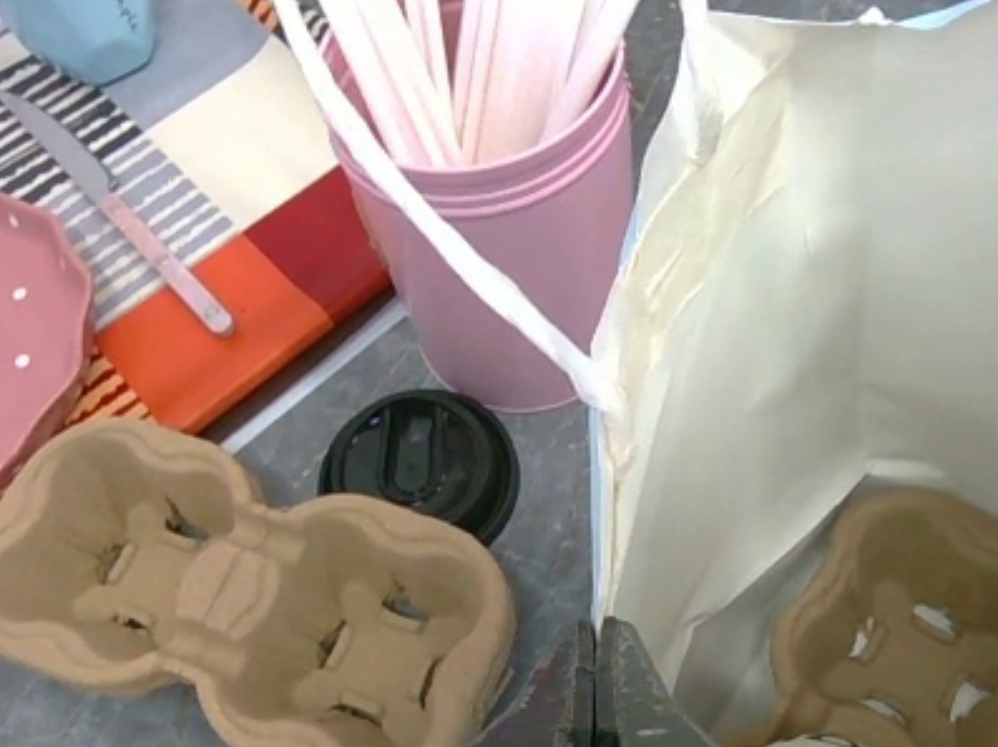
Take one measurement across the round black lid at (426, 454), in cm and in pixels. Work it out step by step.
Real size ≈ 8.2 cm
Edges: (343, 430), (519, 482)
Size in pixels = √((519 − 343)² + (482 − 430)²) = 184 px
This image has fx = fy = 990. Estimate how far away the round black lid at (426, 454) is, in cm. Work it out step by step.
Distance from the camera = focal length × real size ÷ size in pixels = 990 × 8.2 ÷ 184 = 44.1 cm
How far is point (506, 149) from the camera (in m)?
0.38
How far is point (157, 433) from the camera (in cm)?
39.6
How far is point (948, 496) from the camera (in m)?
0.37
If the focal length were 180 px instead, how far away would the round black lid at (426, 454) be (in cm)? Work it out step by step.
Distance from the camera = focal length × real size ÷ size in pixels = 180 × 8.2 ÷ 184 = 8.0 cm
